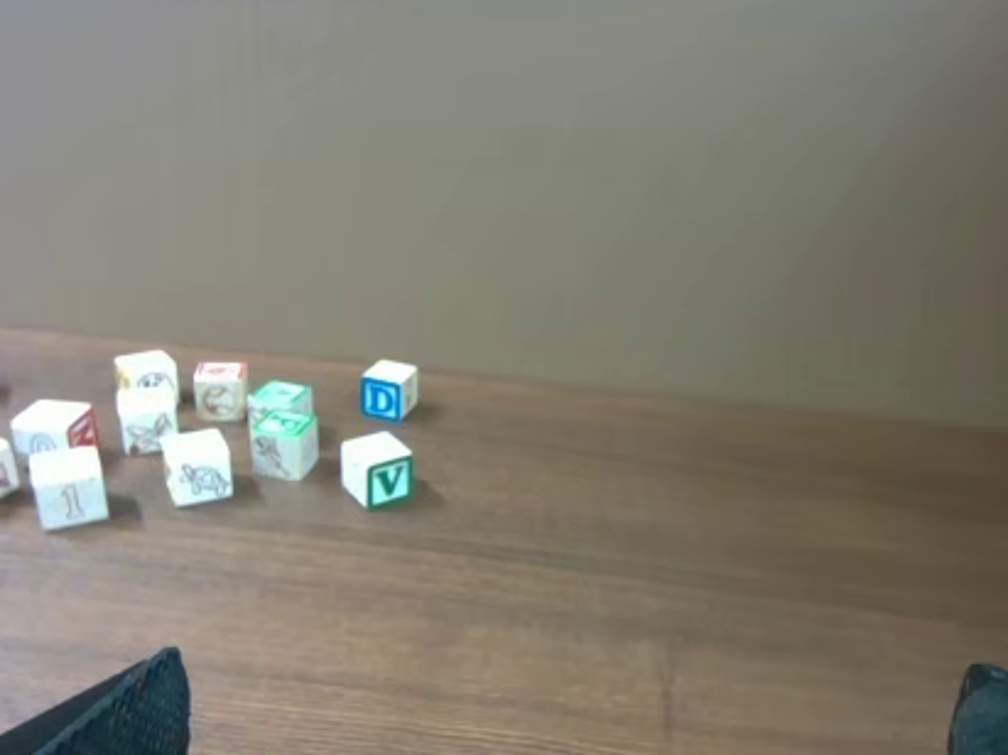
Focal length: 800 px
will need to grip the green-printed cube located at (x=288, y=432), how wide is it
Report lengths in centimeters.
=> 3.5
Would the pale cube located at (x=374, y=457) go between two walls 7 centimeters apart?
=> yep
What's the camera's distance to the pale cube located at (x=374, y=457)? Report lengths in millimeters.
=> 444
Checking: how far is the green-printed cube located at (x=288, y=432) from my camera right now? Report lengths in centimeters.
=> 45.2
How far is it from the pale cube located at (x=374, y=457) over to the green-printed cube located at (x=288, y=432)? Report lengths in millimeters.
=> 54
